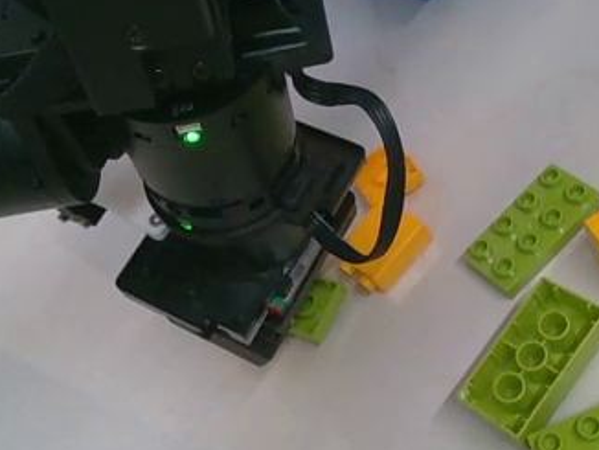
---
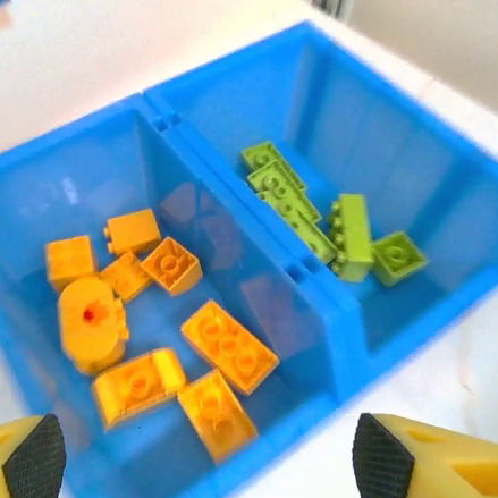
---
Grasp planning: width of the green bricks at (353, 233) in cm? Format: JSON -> {"estimate_cm": 2.9}
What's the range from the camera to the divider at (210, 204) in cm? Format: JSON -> {"estimate_cm": 27.6}
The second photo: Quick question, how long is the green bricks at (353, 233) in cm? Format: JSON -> {"estimate_cm": 7.1}
